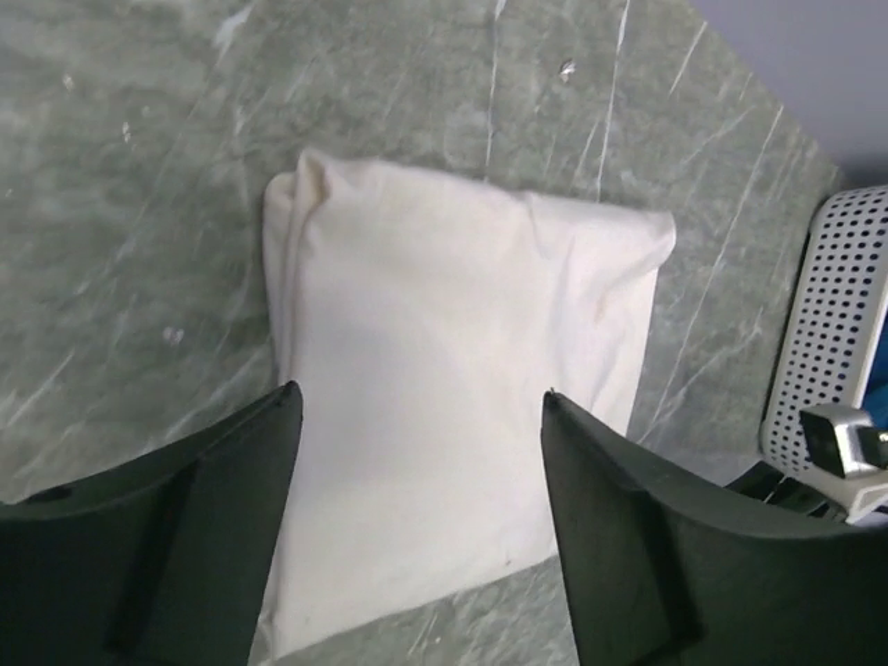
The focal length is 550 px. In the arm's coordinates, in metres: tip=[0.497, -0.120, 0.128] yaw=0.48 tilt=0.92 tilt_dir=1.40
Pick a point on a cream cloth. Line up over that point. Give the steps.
Cream cloth: pixel (436, 299)
Where the gripper would land: (287, 344)
Gap right in the image ≈ 0.071 m
Gap up in the image ≈ 0.014 m
Image right, in the arm's axes = (cos(yaw), sin(yaw)) = (cos(0.48), sin(0.48)) = (0.887, 0.462)
Image up, in the arm's axes = (-sin(yaw), cos(yaw)) = (-0.462, 0.887)
Move = gap right × image right + gap up × image up = 0.071 × (0.887, 0.462) + 0.014 × (-0.462, 0.887) = (0.057, 0.045) m
Target = tip + move = (0.497, -0.120) + (0.057, 0.045) = (0.554, -0.075) m
Distance to move = √(0.057² + 0.045²) = 0.073 m
Lined up before moving (within 0.02 m)? 0.073 ≥ 0.02, so no
